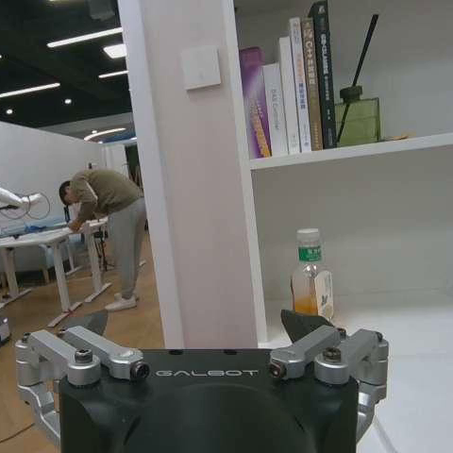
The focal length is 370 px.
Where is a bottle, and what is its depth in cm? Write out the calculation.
Location: (311, 280)
Edges: (293, 274), (330, 274)
Apparent span = 330 - 293 = 37 px
Real span ≈ 6.6 cm
Depth = focal length * real span / apparent span = 370 * 6.6 / 37 = 66.0 cm
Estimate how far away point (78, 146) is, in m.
6.422
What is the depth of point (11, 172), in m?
4.993
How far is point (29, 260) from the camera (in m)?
4.671
